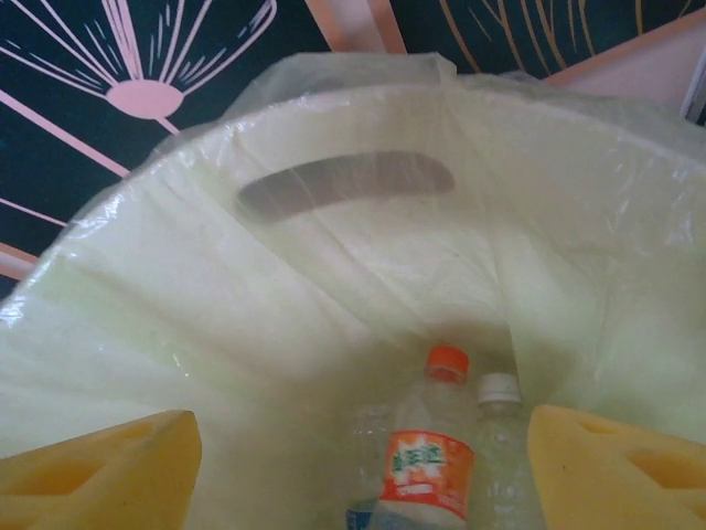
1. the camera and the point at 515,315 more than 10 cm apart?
yes
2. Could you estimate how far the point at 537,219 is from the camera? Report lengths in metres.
approx. 0.136 m
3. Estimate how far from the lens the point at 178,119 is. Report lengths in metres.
approx. 0.288 m
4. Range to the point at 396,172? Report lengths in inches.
approx. 6.2 in
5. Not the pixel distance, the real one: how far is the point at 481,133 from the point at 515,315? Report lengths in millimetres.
approx. 99 mm
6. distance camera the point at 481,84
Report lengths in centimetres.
approx. 11.3 cm
